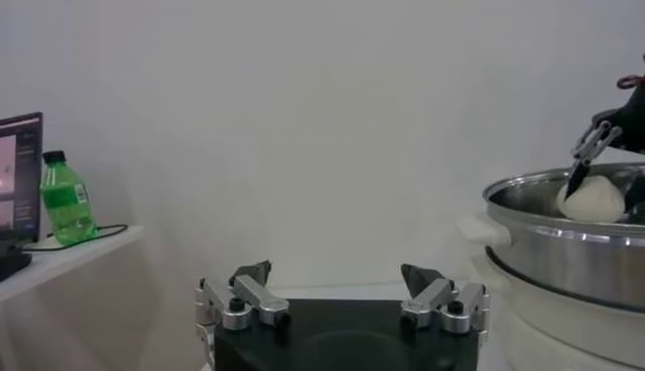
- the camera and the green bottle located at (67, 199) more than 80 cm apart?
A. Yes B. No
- B
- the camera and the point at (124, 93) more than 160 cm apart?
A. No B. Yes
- A
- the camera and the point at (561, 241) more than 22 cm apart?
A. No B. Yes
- B
